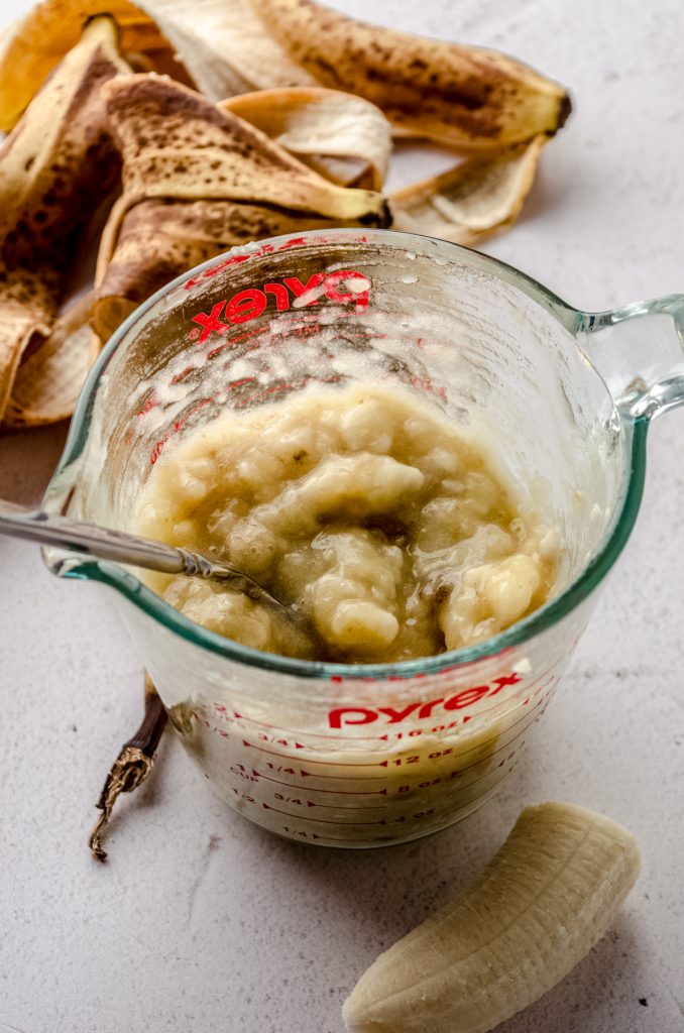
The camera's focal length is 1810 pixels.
[request] Estimate the camera's range to the glass rim. Measure in cm. A rough figure will do. Tell me briefly.
[reply] Roughly 33 cm from the viewpoint.
[request] Tell me the distance from the camera to the mashed banana at pixel (349, 526). Measure in cm. A rough figure will do. Tell me briefly.
[reply] About 41 cm from the camera.
[request] What distance separates the banana stem at pixel (129, 766) from the camera, in cm? A rough figure will do. Tell me briefly.
[reply] That's 43 cm.
[request] How far from the camera would you say the banana peel at pixel (199, 191) is, in cm? A rough figure will do. Tell me briefly.
[reply] Close to 49 cm.
[request] From the camera, how far is pixel (516, 193), in cm? A rough figure will do. Tell me briefly.
[reply] 55 cm from the camera.
[request] is pixel (439, 199) nearer to camera compared to pixel (433, 731)
[reply] No.
